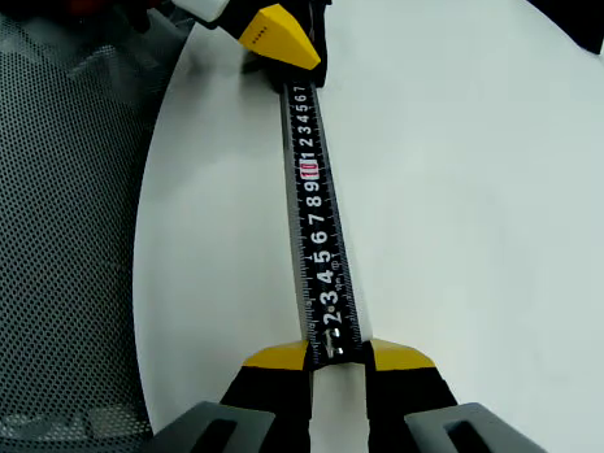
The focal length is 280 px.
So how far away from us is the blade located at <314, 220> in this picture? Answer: 13.8 centimetres.
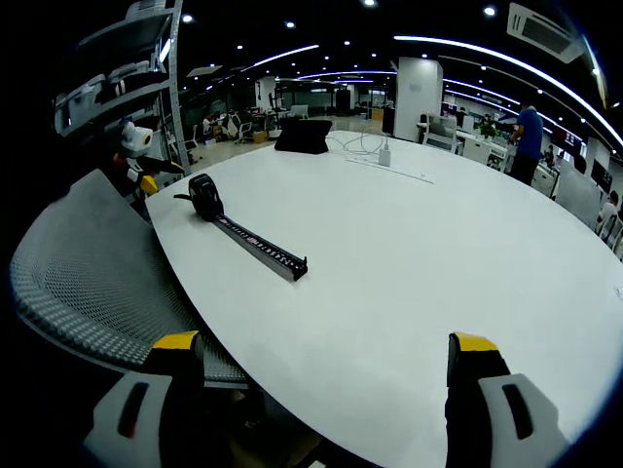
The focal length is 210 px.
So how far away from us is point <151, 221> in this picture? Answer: 39.8 centimetres.
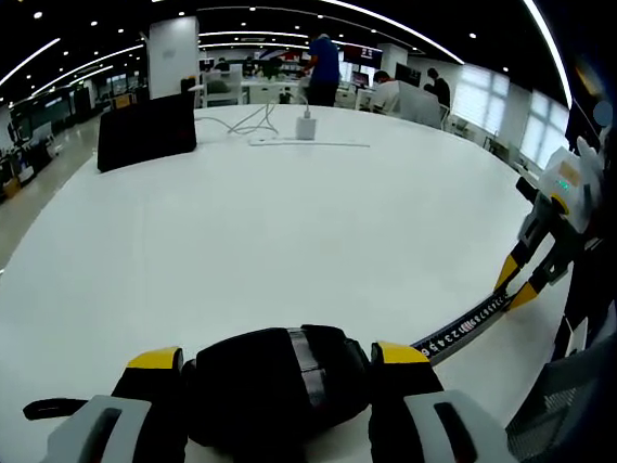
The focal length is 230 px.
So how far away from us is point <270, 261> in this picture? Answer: 21.2 centimetres.
